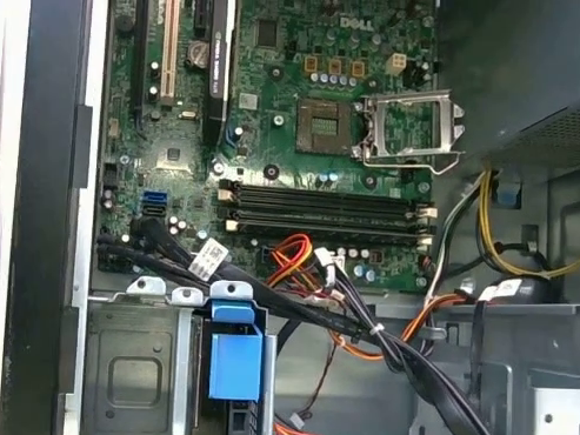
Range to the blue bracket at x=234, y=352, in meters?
It's roughly 0.190 m from the lens.
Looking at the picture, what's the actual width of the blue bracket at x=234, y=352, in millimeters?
Around 21 mm across.
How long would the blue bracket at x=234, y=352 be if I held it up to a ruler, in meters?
It's 0.040 m long.
